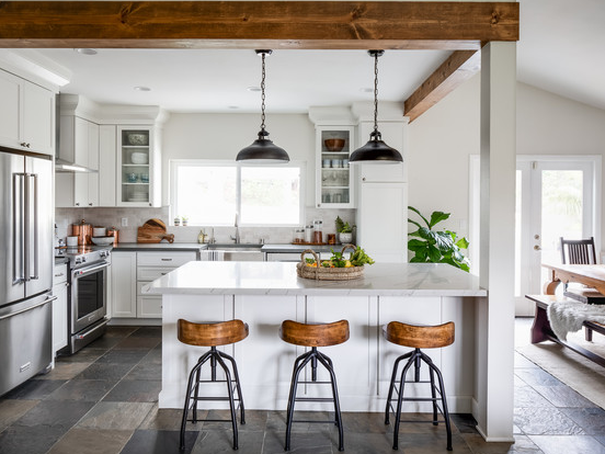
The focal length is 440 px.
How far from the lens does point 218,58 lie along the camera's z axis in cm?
378

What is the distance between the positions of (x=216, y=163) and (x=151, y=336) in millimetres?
2311

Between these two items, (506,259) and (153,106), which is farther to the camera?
(153,106)

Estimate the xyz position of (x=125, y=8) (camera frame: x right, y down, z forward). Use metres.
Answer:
(-1.08, -1.33, 2.69)

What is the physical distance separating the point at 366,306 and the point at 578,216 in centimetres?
413

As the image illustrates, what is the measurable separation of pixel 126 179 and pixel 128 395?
9.98 feet

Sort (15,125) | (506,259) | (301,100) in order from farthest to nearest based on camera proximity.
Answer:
(301,100) → (15,125) → (506,259)

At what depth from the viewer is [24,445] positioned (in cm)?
256

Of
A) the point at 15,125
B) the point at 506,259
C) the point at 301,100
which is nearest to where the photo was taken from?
the point at 506,259

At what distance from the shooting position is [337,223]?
5688 mm

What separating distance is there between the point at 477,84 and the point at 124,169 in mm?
4544

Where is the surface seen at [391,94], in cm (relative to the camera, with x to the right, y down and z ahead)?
(96, -142, 474)

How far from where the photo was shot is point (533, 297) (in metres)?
4.61

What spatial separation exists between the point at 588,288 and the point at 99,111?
6164 millimetres

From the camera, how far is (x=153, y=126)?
5446 millimetres

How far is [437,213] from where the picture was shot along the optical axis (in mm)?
5204

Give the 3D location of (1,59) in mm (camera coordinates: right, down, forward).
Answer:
(-2127, -1182, 3140)

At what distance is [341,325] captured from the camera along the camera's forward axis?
8.57ft

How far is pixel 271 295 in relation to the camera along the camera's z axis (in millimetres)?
2828

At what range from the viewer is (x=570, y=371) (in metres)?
3.77

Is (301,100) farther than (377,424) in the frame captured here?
Yes

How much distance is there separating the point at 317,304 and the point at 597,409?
6.87 ft
